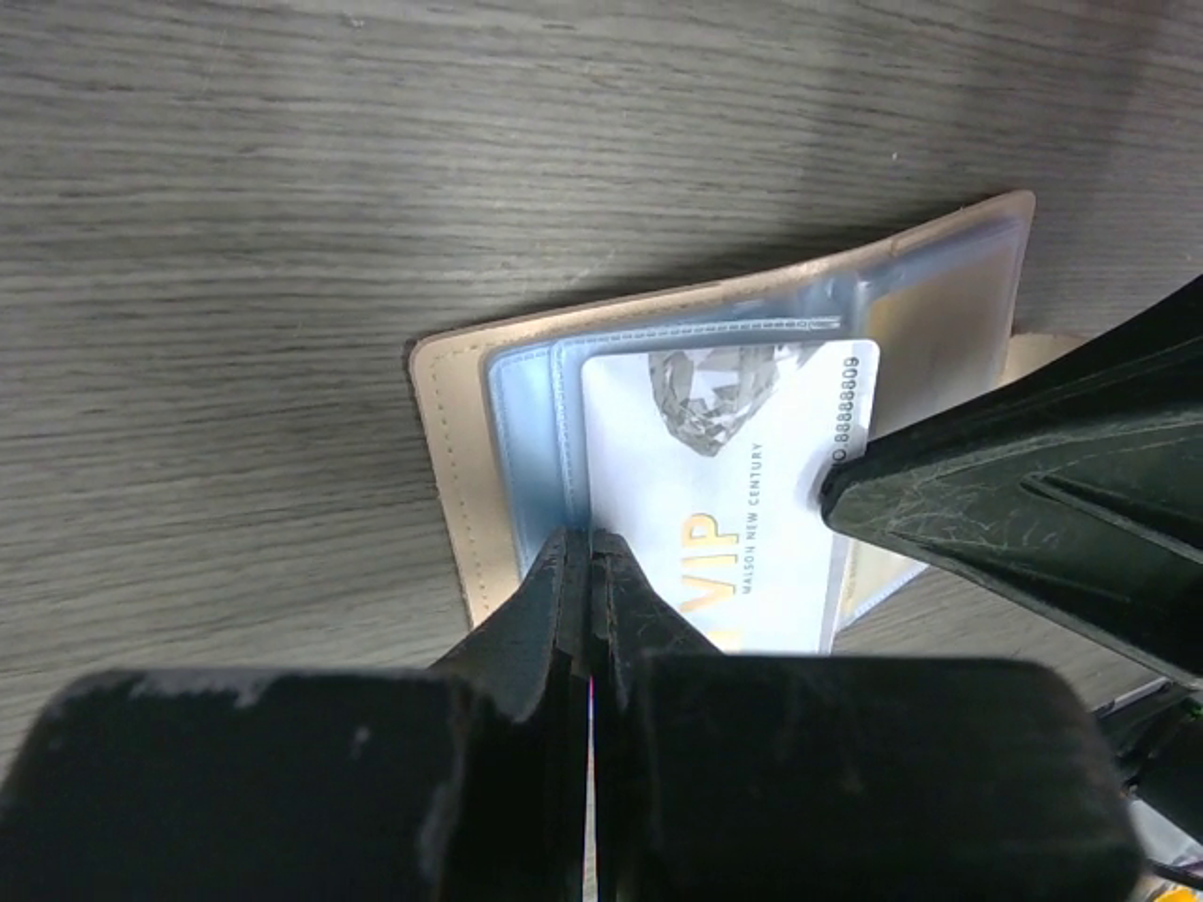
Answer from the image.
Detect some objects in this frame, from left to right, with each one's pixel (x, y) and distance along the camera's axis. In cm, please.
white VIP card: [711, 463], 14.4 cm
beige card holder: [942, 341], 17.7 cm

